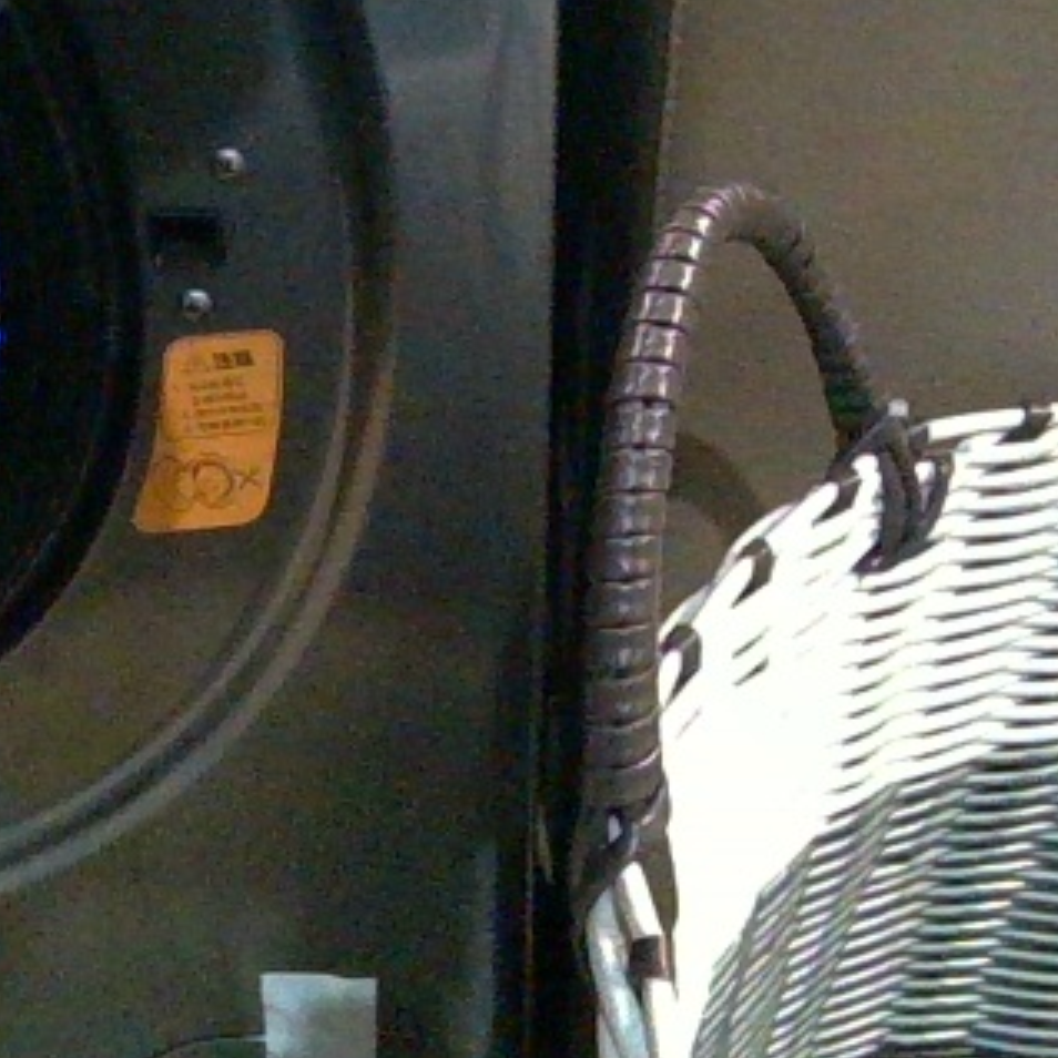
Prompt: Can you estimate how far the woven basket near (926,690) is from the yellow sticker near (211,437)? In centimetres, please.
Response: 20.7 centimetres

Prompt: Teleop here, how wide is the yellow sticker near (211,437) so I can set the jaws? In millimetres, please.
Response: 34 millimetres

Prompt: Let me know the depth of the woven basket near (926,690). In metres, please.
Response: 0.361 metres

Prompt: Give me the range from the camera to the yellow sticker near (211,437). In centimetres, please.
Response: 35.5 centimetres

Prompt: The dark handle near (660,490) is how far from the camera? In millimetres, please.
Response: 200 millimetres

